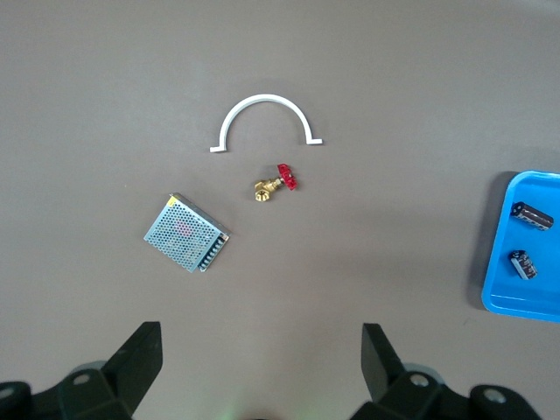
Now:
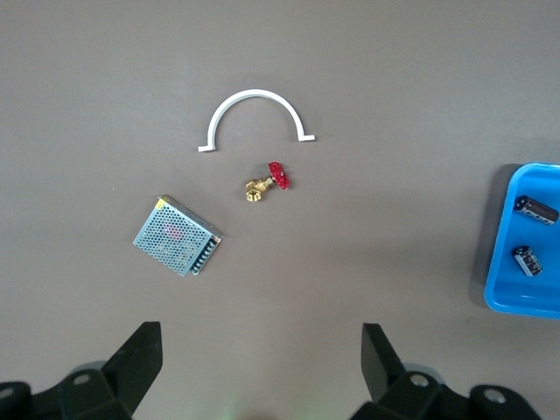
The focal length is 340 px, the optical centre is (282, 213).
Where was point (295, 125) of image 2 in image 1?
[303, 129]
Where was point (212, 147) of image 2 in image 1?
[223, 148]
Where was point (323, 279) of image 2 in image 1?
[326, 278]
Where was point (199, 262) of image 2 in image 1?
[206, 258]
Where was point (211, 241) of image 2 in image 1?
[219, 238]
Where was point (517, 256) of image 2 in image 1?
[513, 260]
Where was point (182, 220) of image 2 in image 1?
[192, 217]
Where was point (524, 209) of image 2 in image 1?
[520, 215]
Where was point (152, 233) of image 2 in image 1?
[163, 229]
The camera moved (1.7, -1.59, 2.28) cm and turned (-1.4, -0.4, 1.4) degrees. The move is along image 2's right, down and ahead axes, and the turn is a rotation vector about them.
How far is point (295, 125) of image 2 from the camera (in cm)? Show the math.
Match in image 1: (303, 129)
Lens distortion: small
Without the rotation = (303, 129) rotated by (1.4, 0.4, -1.4) degrees = (303, 120)
Shift in x = 303 - 295 = 8 px, too small to triangulate
Depth by eye ~ 58.8 cm
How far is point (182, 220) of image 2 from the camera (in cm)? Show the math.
Match in image 1: (192, 217)
Lens distortion: small
Without the rotation = (192, 217) rotated by (1.4, 0.4, -1.4) degrees = (195, 211)
Shift in x = 195 - 182 = 13 px
Pixels from centre = 195 - 282 = -87 px
Depth = (focal length * move right - pixels from centre * move ahead) / shift = (340 * 1.7 - (-87) * 2.28) / 13 = (578 - (-198.36)) / 13 = 776.36 / 13 = 59.7 cm
